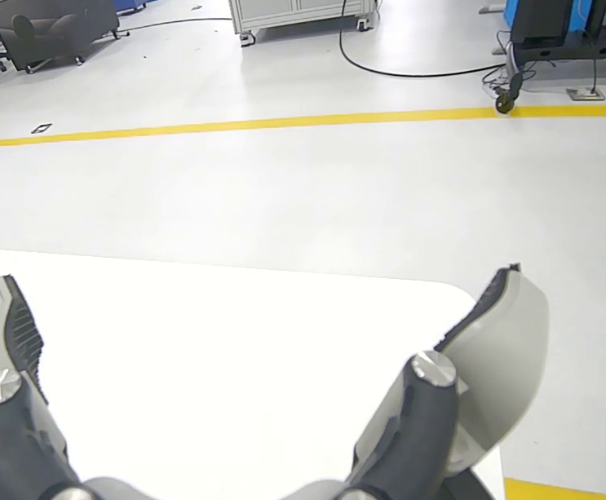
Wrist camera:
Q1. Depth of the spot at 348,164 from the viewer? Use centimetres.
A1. 159.1 cm

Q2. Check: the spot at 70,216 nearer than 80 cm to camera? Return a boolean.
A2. false

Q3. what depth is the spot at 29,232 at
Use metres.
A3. 1.478 m

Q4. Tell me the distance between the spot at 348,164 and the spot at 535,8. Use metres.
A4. 0.942 m

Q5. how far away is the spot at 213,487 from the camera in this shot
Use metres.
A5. 0.248 m

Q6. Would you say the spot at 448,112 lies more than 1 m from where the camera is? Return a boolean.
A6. true

